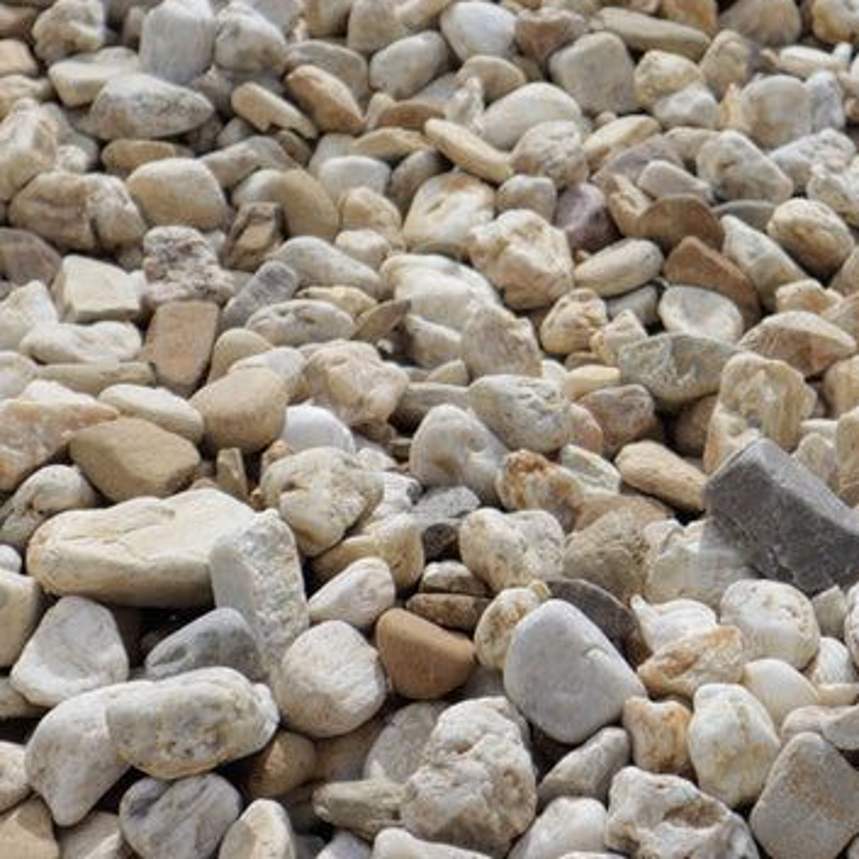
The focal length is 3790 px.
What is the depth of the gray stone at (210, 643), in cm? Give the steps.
Endpoints: (145, 657), (261, 658)
Real size ≈ 2.9 cm
Size in the image = √((261 − 145)² + (658 − 657)²) = 116 px
Distance = focal length × real size ÷ size in the image = 3790 × 2.9 ÷ 116 = 94.8 cm
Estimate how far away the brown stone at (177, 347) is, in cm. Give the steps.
Endpoints: (182, 300), (182, 395)
Real size ≈ 2.8 cm
Size in the image = 395 − 300 = 95 px
Distance = focal length × real size ÷ size in the image = 3790 × 2.8 ÷ 95 = 111.7 cm
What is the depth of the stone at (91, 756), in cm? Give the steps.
Endpoints: (147, 683), (41, 797)
Real size ≈ 3.9 cm
Size in the image = √((147 − 41)² + (797 − 683)²) = 156 px
Distance = focal length × real size ÷ size in the image = 3790 × 3.9 ÷ 156 = 94.8 cm
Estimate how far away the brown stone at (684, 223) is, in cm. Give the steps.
Endpoints: (635, 228), (721, 226)
Real size ≈ 2.7 cm
Size in the image = √((721 − 635)² + (228 − 226)²) = 86 px
Distance = focal length × real size ÷ size in the image = 3790 × 2.7 ÷ 86 = 119.0 cm
